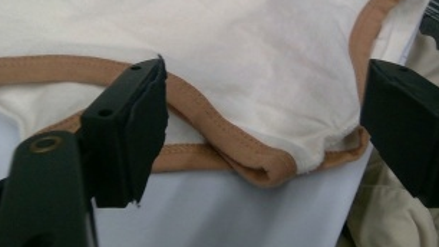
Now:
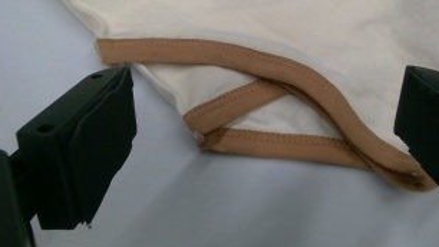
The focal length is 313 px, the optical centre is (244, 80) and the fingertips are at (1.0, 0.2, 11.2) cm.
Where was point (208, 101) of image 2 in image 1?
[57, 123]
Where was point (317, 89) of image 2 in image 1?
[173, 93]
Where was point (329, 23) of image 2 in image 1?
[196, 25]
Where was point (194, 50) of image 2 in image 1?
[45, 68]
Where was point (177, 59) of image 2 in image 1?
[24, 79]
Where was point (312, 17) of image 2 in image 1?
[179, 20]
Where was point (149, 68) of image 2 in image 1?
out of view
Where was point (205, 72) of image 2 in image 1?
[59, 90]
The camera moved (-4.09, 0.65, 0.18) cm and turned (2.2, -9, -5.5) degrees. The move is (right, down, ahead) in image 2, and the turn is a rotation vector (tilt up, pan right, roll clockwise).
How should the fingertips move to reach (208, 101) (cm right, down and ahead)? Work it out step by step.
Same point in image 1: (57, 123)
Lens distortion: small
Corrected for the turn = (57, 123) rotated by (-2.2, 9, 5.5) degrees = (114, 117)
Shift in x = 114 - 208 = -94 px
Pixels from centre = 114 - 244 = -130 px
Depth = (focal length * move right - pixels from centre * move ahead) / shift = (313 * (-4.09) - (-130) * 0.18) / (-94) = (-1280.17 - (-23.4)) / (-94) = -1256.77 / (-94) = 13.4 cm
Right of the camera = (x - centre x) * depth / focal length = (208 - 244) * 13.4 / 313 = -1.5 cm
Down from the camera = (y - centre y) * depth / focal length = (101 - 80) * 13.4 / 313 = 0.9 cm
From the fingertips = (right, down, depth) - fingertips = (-1.5, 0.9, 13.4) - (1.0, 0.2, 11.2) = (-2.5, 0.7, 2.2) cm
Between the fingers? no
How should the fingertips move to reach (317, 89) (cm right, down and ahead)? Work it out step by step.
Same point in image 1: (173, 93)
Lens distortion: small
Corrected for the turn = (173, 93) rotated by (-2.2, 9, 5.5) degrees = (222, 100)
Shift in x = 222 - 317 = -95 px
Pixels from centre = 222 - 244 = -22 px
Depth = (focal length * move right - pixels from centre * move ahead) / shift = (313 * (-4.09) - (-22) * 0.18) / (-95) = (-1280.17 - (-3.96)) / (-95) = -1276.21 / (-95) = 13.4 cm
Right of the camera = (x - centre x) * depth / focal length = (317 - 244) * 13.4 / 313 = 3.1 cm
Down from the camera = (y - centre y) * depth / focal length = (89 - 80) * 13.4 / 313 = 0.4 cm
From the fingertips = (right, down, depth) - fingertips = (3.1, 0.4, 13.4) - (1.0, 0.2, 11.2) = (2.1, 0.2, 2.2) cm
Between the fingers? no
